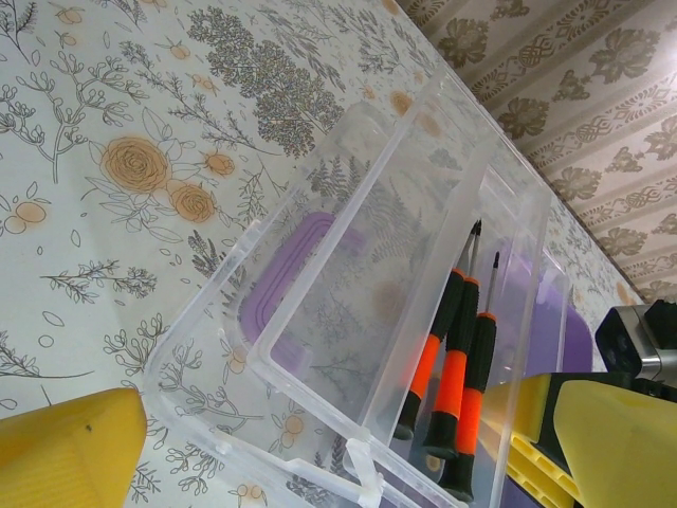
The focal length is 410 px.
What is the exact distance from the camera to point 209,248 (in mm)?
270

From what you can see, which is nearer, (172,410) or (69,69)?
(172,410)

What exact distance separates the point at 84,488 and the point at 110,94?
259 millimetres

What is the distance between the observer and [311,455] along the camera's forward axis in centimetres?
26.5

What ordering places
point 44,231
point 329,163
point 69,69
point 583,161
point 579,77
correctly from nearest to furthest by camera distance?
point 44,231 < point 69,69 < point 329,163 < point 579,77 < point 583,161

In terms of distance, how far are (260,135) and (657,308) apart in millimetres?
289

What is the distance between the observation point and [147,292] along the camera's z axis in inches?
9.39

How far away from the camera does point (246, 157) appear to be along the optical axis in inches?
12.25

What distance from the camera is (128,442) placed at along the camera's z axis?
0.089 meters

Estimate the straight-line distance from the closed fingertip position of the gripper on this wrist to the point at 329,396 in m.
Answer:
0.204

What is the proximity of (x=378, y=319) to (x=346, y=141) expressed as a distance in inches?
6.58

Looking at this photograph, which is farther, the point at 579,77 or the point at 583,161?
the point at 583,161

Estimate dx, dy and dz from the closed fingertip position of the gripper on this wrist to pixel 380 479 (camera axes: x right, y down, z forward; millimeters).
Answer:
(13, 55, 68)

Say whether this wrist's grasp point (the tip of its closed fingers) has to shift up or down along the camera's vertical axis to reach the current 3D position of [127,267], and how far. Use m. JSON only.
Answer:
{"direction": "up", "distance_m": 0.027}

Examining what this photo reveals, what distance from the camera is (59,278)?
215mm

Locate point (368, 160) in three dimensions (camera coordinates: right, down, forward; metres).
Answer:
(0.025, -0.090, 0.395)

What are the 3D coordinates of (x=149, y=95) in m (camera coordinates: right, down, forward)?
(-0.132, -0.109, 0.279)

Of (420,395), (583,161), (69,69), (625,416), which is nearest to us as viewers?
(625,416)

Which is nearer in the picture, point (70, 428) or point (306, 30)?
point (70, 428)

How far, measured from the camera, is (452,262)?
0.224 m

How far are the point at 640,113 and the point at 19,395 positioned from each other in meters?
0.699

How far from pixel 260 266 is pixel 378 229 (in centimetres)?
12.6

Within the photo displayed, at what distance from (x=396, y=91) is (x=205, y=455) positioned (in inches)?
15.76

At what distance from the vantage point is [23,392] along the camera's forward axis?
19.2cm

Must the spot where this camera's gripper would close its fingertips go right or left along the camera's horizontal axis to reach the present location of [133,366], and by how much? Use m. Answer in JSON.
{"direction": "left", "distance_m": 0.115}

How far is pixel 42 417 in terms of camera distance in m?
0.077

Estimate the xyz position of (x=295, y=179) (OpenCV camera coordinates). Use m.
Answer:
(-0.037, -0.061, 0.333)
